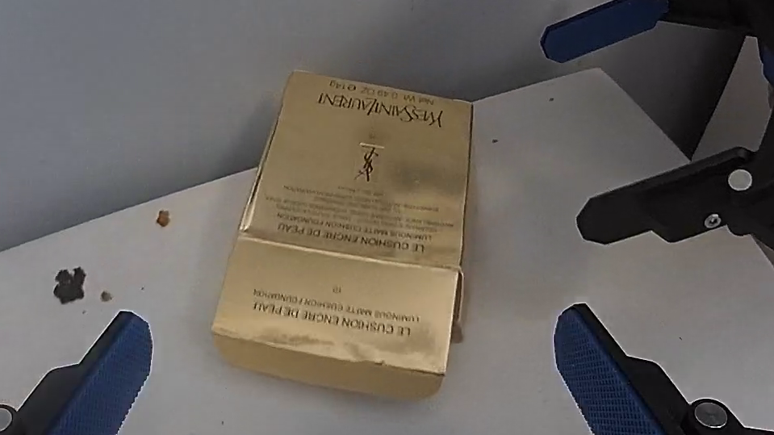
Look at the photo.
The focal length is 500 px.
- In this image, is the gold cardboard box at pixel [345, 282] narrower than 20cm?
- Yep
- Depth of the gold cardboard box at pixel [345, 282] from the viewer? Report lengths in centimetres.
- That's 15.9cm.
